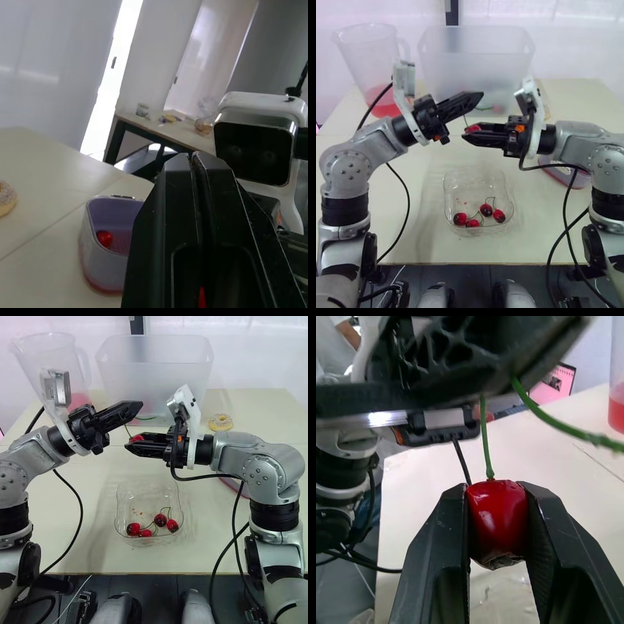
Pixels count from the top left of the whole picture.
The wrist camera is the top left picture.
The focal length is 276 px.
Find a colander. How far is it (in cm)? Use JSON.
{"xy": [91, 235], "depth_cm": 36.1}
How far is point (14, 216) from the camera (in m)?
0.45
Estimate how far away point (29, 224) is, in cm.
44.6
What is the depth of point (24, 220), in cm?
45.3
